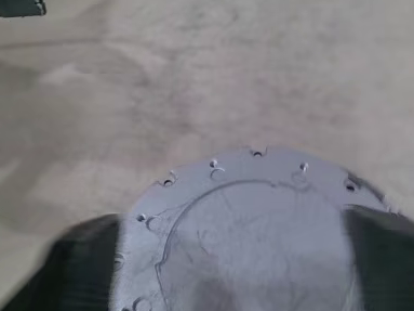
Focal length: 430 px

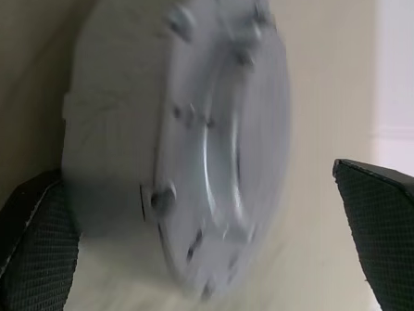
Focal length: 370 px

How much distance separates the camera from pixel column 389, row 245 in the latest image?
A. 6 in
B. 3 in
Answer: B.
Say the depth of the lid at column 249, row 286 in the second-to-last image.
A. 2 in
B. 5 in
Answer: B.
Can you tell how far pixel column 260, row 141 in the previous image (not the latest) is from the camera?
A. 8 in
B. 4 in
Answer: A.
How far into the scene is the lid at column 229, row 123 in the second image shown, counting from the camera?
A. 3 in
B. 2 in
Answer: A.
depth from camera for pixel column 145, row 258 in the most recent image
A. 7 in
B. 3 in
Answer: B.
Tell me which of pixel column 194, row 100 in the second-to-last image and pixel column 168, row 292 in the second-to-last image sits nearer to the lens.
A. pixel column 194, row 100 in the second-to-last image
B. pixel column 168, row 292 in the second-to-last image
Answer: B.
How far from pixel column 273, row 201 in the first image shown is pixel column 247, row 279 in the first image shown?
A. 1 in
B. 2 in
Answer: A.
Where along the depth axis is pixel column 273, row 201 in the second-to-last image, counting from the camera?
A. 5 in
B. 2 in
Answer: A.
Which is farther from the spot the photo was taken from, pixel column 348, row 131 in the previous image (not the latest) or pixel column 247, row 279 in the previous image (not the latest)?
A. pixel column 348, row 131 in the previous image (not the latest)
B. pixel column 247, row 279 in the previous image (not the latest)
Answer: A.
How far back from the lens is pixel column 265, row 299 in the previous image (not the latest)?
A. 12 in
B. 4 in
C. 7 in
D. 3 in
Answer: B.
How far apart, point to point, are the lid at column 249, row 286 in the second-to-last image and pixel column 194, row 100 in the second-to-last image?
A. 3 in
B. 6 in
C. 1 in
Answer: B.
